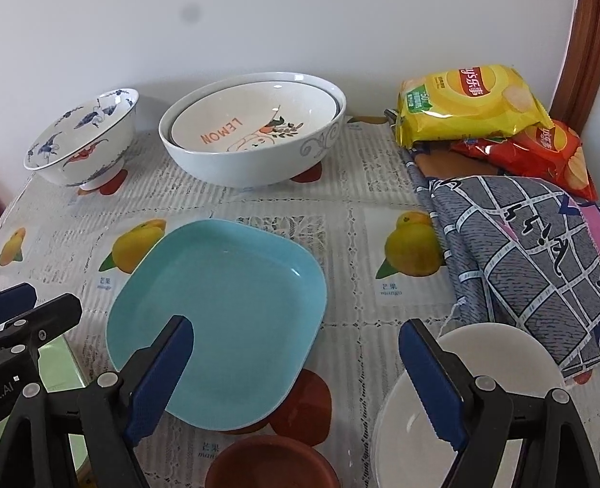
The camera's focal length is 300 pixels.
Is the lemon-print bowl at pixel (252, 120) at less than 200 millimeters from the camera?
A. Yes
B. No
B. No
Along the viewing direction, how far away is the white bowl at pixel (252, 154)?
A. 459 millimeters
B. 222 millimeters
B. 222 millimeters
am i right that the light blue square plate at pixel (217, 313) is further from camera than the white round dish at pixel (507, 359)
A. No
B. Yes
B. Yes
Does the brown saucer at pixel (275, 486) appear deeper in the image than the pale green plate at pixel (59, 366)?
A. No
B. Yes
A. No
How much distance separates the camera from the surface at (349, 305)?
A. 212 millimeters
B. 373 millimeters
A. 212 millimeters
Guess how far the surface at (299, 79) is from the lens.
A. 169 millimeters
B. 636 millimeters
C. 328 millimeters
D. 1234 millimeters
C. 328 millimeters
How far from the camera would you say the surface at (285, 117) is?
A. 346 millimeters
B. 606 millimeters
A. 346 millimeters
